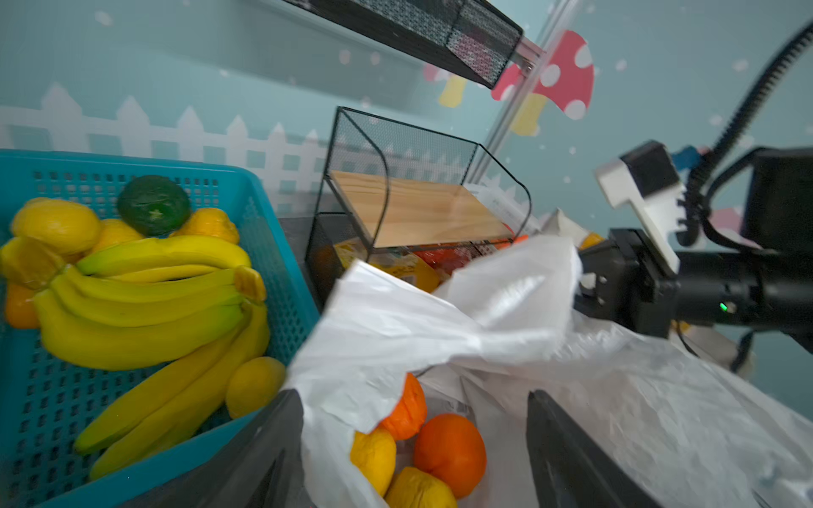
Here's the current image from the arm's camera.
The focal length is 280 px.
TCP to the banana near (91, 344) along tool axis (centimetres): 13.6
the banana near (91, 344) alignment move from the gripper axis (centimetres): 29.0 to the left, 10.5 down
